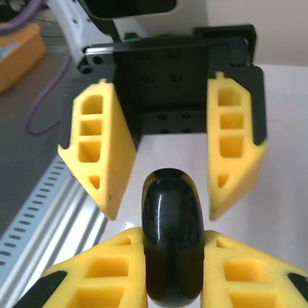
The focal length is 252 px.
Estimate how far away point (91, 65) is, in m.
0.140
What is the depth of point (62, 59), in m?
0.672
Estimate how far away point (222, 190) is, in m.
0.103
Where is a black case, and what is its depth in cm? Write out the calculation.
Pixel: (173, 205)
Opposite edges: (143, 239), (204, 235)
Size in pixels = √((204 - 143)² + (239 - 235)²) = 61 px
True size ≈ 1.8 cm
Distance = focal length × true size / size in pixels = 252 × 1.8 / 61 = 7.4 cm
